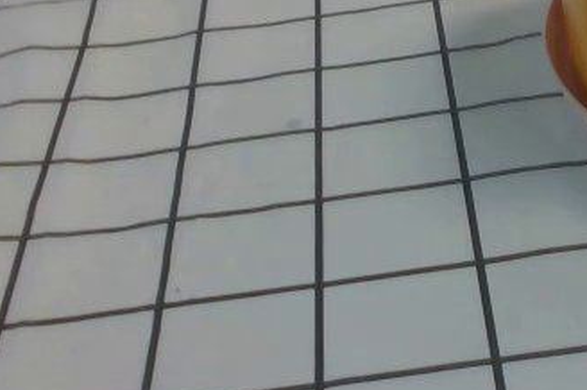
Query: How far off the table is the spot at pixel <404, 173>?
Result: about 0.0cm
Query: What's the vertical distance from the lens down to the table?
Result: about 22.0cm
